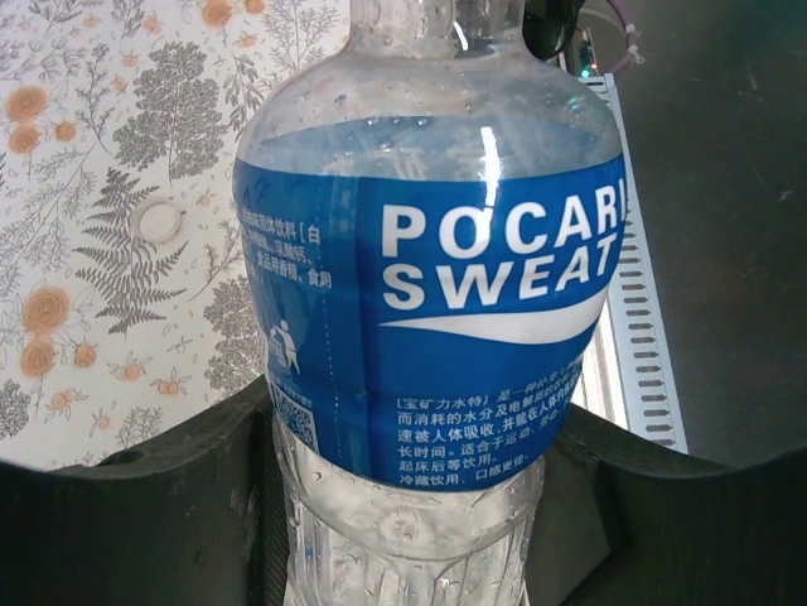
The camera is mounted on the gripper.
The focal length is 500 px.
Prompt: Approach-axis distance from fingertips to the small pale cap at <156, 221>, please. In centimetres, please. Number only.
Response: 24.8

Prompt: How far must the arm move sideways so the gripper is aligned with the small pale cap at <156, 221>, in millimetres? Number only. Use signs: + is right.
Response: -216

